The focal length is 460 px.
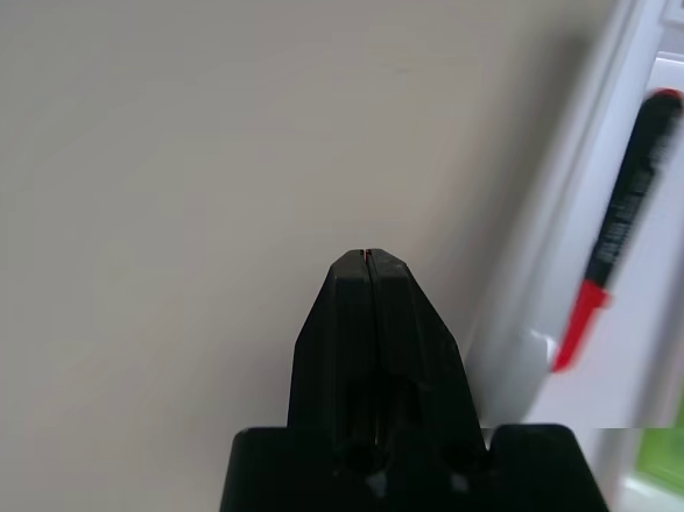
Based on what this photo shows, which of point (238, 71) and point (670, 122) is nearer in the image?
point (670, 122)

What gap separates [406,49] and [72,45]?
213mm

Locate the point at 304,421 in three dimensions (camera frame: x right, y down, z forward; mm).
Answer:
(-6, 27, 74)

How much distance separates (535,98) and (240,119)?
0.145 m

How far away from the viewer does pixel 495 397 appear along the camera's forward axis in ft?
0.401

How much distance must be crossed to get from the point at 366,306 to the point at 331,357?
0.014 metres

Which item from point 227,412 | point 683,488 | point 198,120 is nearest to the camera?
point 683,488

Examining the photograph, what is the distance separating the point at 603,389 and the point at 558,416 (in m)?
0.018

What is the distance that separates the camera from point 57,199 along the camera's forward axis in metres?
0.235

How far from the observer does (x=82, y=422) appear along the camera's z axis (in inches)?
7.20

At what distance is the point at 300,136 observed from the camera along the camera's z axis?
22.7 centimetres

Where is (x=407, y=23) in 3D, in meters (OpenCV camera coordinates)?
(0.036, -0.127, 0.250)

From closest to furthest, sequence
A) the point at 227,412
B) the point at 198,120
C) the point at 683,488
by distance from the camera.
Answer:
the point at 683,488 < the point at 227,412 < the point at 198,120

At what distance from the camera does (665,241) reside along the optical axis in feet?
0.567

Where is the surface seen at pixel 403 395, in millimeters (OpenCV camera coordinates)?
(10, 23, 77)

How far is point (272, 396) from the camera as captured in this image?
175 millimetres

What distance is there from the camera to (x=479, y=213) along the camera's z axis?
0.639 feet

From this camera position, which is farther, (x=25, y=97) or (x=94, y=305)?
(x=25, y=97)

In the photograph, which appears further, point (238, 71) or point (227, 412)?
point (238, 71)

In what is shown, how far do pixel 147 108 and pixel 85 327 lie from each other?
4.93 inches

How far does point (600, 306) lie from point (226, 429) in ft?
0.461

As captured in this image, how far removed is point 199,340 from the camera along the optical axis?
190 mm

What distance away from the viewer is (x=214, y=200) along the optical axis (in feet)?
0.717
